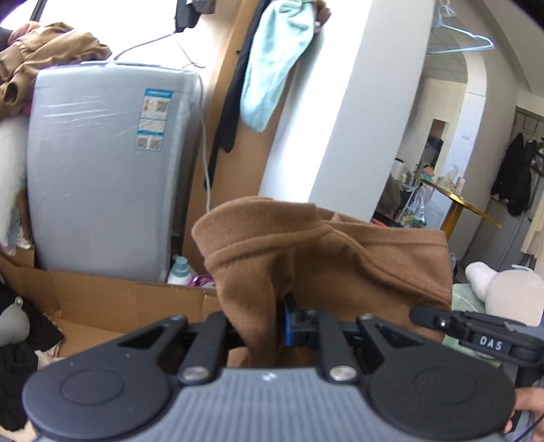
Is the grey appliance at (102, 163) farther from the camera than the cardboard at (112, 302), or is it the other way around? cardboard
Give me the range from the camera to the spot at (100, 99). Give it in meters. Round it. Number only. 0.41
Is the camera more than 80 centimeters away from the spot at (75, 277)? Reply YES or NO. NO
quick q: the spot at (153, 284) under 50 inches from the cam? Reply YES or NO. YES
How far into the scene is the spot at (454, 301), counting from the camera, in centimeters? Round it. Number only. 51
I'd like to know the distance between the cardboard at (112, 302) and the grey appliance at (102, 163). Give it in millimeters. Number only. 400
